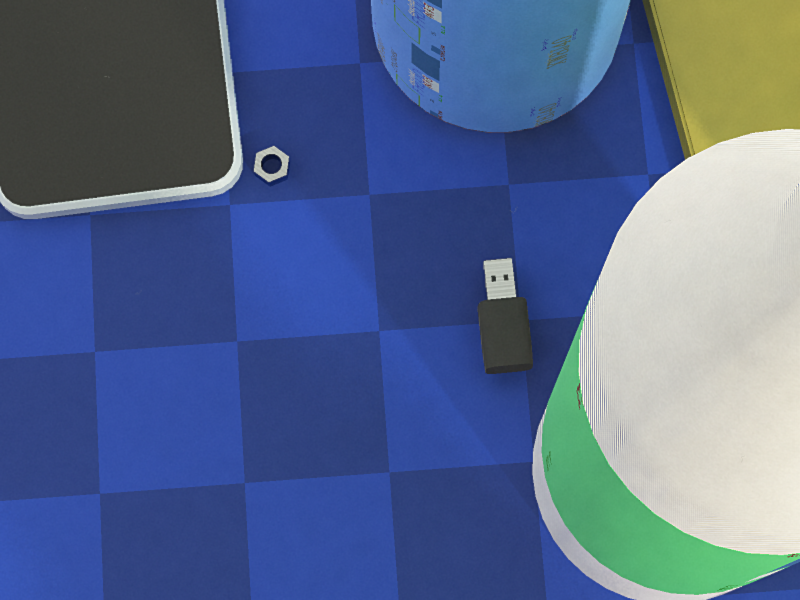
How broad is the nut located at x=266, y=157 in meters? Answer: 0.01
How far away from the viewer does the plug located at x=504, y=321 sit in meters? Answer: 0.51
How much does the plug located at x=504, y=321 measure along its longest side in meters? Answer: 0.03
